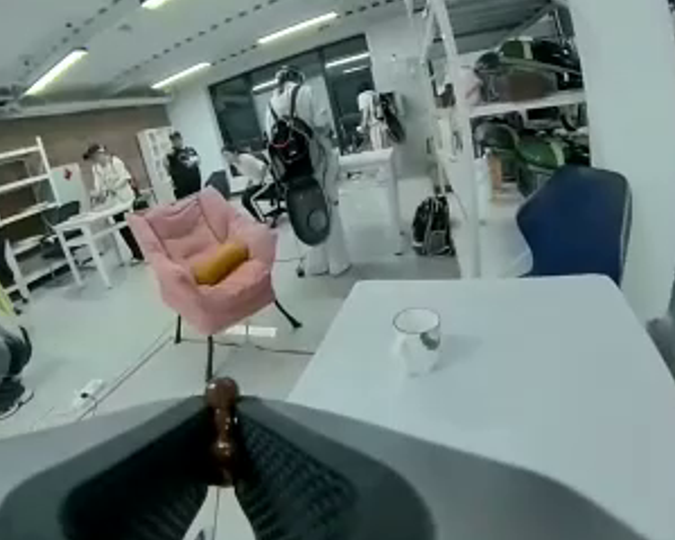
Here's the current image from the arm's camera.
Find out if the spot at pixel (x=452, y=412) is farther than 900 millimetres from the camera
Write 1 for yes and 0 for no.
0

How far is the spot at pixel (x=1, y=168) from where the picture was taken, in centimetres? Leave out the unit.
301.2

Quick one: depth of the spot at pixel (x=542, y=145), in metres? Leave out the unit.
1.311

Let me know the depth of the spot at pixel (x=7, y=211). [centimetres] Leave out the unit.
310.1

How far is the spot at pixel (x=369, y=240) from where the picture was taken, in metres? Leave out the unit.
3.179

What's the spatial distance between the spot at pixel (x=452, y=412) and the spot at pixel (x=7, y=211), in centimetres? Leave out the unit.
523.4

